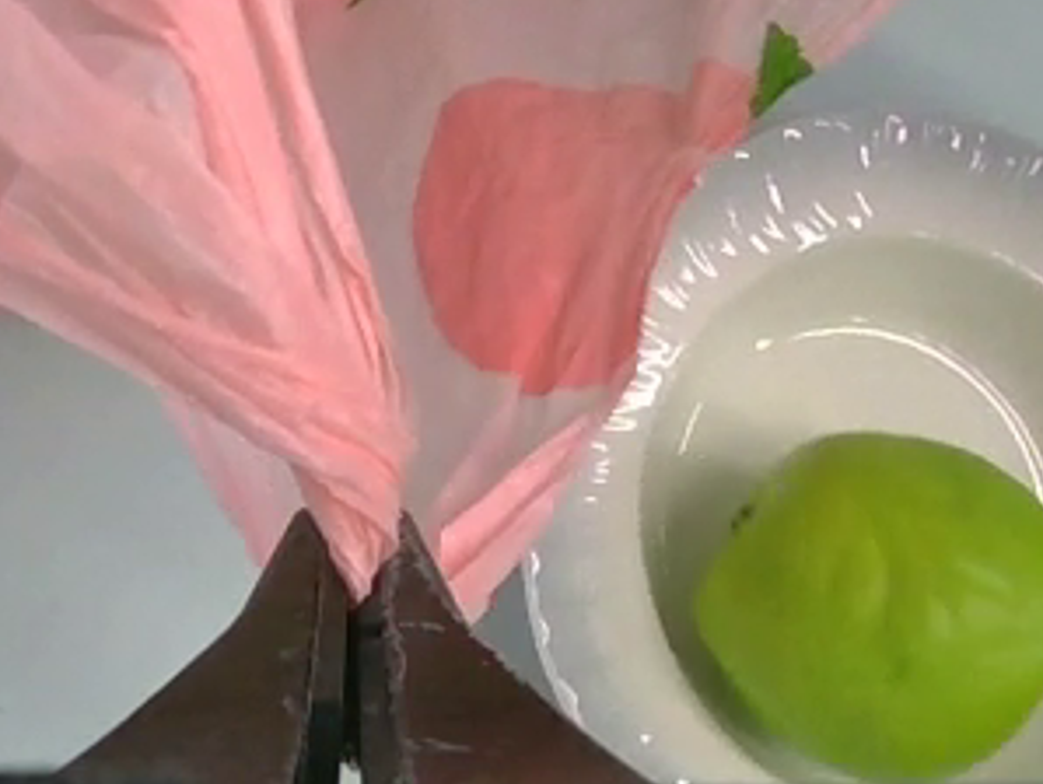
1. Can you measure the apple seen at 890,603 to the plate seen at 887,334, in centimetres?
10.2cm
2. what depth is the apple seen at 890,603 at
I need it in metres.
0.286m
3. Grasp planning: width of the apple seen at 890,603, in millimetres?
74mm
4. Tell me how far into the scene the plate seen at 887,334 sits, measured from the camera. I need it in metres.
0.364m
